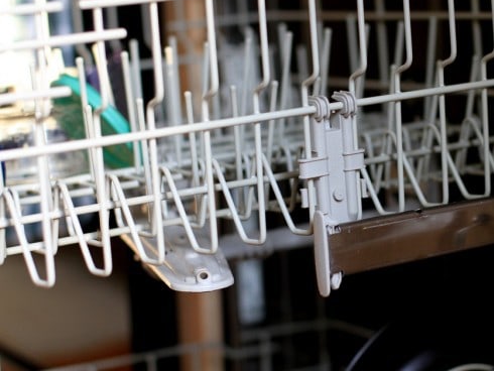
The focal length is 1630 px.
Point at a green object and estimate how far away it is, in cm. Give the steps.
Pixel: (77, 125)
Endpoints: (53, 82), (132, 164)
Span in pixels = sqrt((132 - 53)**2 + (164 - 82)**2) = 114 px
Physical span ~ 9.2 cm
Depth = focal length * physical span / span in pixels = 1630 * 9.2 / 114 = 131.5 cm
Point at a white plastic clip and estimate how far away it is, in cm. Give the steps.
Pixel: (333, 178)
Endpoints: (327, 295), (337, 94)
Span in pixels = sqrt((337 - 327)**2 + (295 - 94)**2) = 201 px
Physical span ~ 13.7 cm
Depth = focal length * physical span / span in pixels = 1630 * 13.7 / 201 = 111.1 cm
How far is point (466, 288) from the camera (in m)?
1.279
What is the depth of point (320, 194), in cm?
110.3
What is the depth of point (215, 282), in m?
1.107
